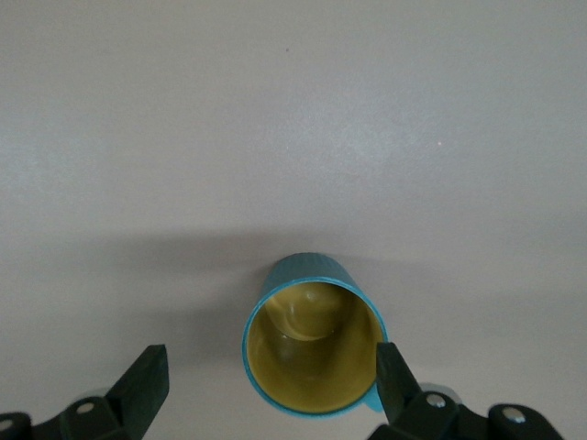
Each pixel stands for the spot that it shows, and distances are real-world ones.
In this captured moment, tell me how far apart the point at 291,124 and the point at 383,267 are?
0.445ft

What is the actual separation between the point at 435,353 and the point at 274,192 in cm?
18.8

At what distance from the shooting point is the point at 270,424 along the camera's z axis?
0.301 m

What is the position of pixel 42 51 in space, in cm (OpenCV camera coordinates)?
(-19.6, -13.2, 27.3)

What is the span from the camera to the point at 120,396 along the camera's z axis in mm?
113

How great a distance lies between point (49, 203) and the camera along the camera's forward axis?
0.931 feet

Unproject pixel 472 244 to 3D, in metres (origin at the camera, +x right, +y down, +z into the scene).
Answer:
(0.143, 0.018, 0.284)

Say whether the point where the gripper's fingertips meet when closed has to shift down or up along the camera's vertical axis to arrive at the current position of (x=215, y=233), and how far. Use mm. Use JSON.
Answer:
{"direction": "up", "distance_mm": 50}

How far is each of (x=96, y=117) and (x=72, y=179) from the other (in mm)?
53

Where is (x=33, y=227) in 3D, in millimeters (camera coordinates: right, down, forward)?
(-213, 5, 286)

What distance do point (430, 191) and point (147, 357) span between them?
23.2 centimetres

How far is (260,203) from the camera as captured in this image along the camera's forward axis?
282 mm

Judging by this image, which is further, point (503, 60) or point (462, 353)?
point (462, 353)

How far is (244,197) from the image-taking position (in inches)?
11.11

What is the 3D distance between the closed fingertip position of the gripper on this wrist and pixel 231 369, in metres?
0.153

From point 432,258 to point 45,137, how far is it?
1.061 feet

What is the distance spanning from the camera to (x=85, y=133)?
27.8 cm

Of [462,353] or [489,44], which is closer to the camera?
[489,44]

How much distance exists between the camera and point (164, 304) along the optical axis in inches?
11.45

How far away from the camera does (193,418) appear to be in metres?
0.300

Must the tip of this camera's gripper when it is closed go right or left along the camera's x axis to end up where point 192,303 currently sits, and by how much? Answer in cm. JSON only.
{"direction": "left", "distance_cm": 7.4}

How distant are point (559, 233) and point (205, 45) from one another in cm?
31.7

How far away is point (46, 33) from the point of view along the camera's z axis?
27.2 cm

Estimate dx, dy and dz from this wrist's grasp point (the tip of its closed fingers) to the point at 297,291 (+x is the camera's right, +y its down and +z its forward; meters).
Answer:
(0.012, -0.003, 0.122)
